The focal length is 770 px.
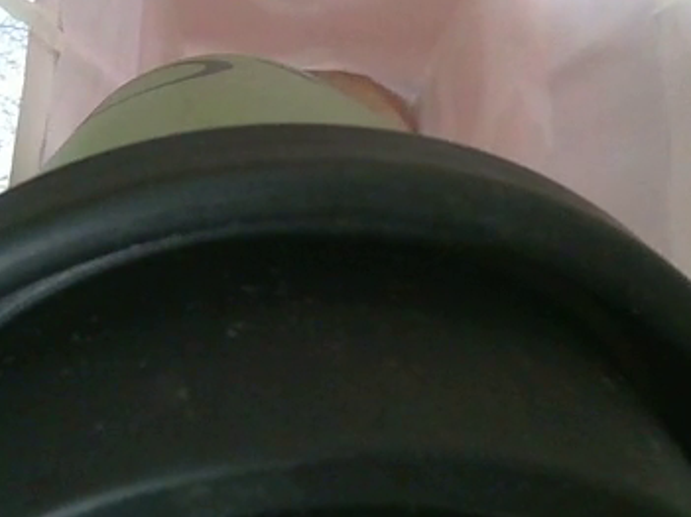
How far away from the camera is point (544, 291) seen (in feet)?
0.213

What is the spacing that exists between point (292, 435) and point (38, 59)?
12.3cm

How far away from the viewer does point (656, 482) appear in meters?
0.055

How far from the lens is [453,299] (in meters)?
0.060

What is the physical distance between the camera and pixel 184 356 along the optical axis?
0.170ft

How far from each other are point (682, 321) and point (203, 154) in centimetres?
4.0

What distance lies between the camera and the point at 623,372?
70 mm

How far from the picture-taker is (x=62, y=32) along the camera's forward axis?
5.71 inches

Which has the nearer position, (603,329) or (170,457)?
(170,457)

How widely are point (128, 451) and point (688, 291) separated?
0.044 metres

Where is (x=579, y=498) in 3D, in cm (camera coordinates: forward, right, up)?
(5.2, 1.5, -1.5)

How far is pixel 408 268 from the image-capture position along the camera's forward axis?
60 mm

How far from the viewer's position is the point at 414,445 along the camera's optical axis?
0.048 metres

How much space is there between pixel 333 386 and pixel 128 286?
0.059ft

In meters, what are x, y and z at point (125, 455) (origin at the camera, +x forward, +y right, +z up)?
(0.047, -0.014, -0.012)
